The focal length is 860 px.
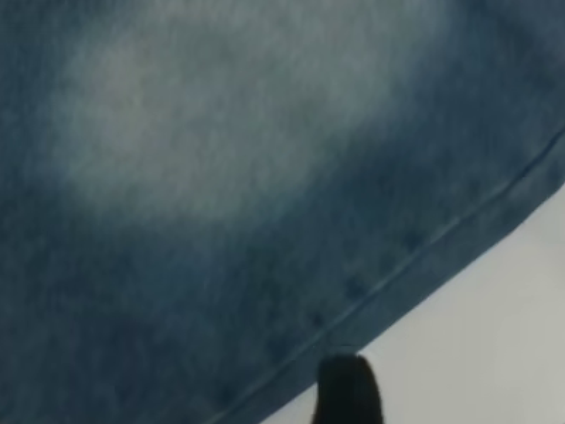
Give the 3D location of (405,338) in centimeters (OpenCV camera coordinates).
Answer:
(4.3, 4.4, 30.7)

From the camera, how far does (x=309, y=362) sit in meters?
0.285

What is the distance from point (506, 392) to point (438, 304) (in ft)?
0.133

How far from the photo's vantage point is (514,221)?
31.7 centimetres

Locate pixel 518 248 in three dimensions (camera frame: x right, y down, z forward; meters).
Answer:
(0.086, 0.013, 0.321)

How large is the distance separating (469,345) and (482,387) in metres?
0.016

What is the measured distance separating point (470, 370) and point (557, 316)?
0.129 feet

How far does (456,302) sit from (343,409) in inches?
8.40

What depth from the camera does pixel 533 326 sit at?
321mm

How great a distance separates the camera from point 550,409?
0.320m

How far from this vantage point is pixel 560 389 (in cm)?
32.2

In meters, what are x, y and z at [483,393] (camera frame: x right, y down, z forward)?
(0.072, 0.065, 0.314)

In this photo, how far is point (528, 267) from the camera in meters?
0.322

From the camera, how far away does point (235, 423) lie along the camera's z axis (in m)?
0.278

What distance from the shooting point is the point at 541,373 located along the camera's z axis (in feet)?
1.050

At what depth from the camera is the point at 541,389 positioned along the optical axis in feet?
1.048
